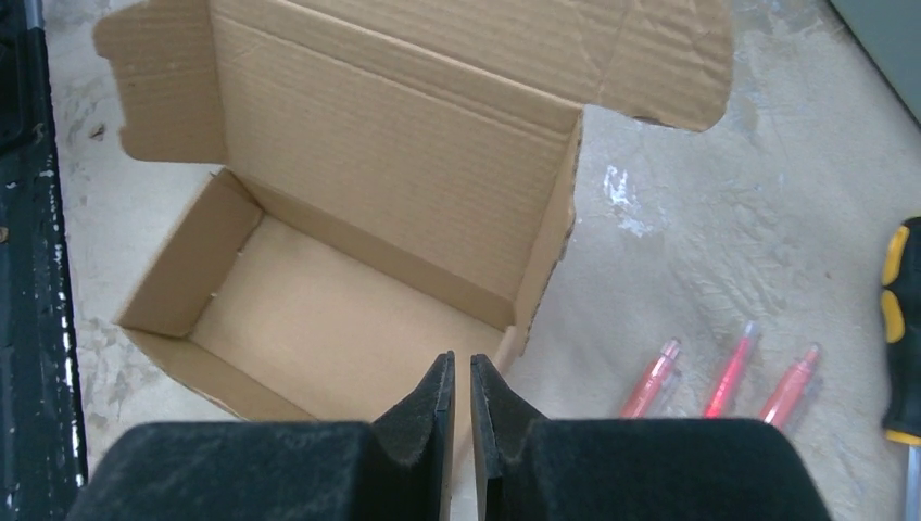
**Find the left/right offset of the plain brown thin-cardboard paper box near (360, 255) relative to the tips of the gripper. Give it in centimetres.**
6.0 left

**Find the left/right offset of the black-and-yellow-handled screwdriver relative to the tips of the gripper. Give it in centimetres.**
18.9 right

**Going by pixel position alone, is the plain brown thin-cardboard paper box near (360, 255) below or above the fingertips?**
above

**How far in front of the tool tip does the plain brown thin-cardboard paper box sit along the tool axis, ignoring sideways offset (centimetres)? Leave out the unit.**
10.8

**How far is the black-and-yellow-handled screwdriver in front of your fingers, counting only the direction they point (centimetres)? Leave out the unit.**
4.5

